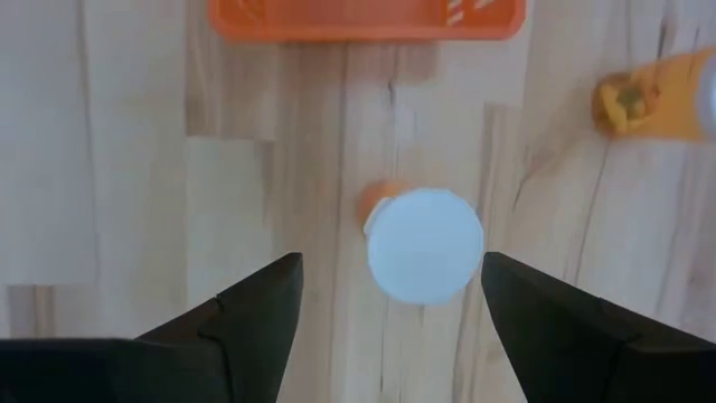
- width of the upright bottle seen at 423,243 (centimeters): 4.5
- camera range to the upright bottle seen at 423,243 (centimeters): 13.3
